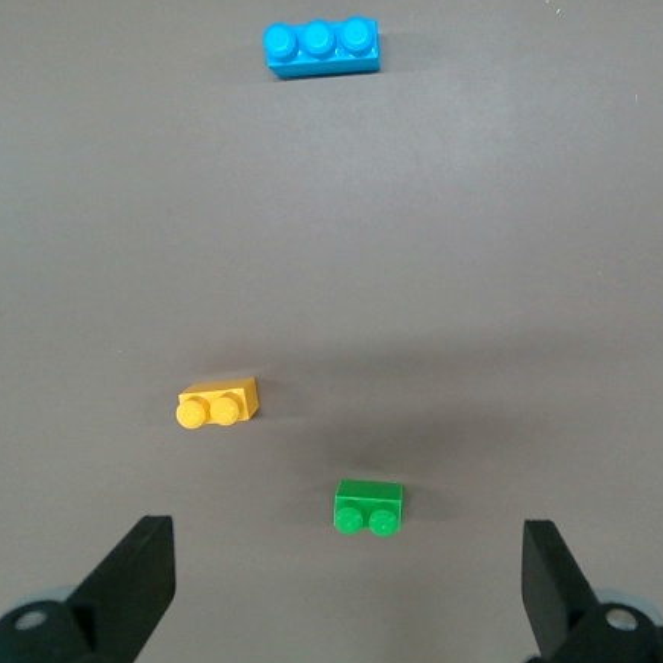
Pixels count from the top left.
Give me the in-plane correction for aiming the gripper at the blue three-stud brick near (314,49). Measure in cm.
5.1 cm to the left and 24.5 cm up
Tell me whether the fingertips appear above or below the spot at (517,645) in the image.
Above
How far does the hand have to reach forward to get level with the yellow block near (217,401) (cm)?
35.6 cm
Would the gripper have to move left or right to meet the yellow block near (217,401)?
Left
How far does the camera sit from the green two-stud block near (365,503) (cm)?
54.6 cm
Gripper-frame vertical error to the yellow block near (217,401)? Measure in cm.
5.2 cm down
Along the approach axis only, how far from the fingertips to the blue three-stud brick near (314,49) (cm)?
33.8 cm
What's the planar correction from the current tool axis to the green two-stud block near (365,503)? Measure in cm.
1.2 cm to the left and 15.2 cm down
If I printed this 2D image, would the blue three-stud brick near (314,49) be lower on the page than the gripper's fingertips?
No
